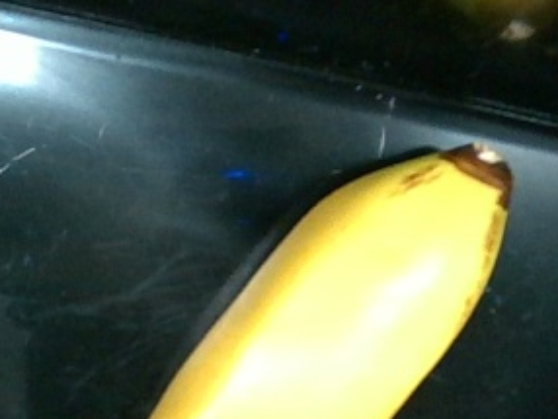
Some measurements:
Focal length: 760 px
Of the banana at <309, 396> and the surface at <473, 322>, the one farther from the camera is the surface at <473, 322>.
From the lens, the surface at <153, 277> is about 16.6 cm away.
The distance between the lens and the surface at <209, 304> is 16.6 cm.
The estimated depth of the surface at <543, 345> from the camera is 16.8 cm.
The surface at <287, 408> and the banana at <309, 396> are 0.4 cm apart.
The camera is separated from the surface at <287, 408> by 13.0 cm.
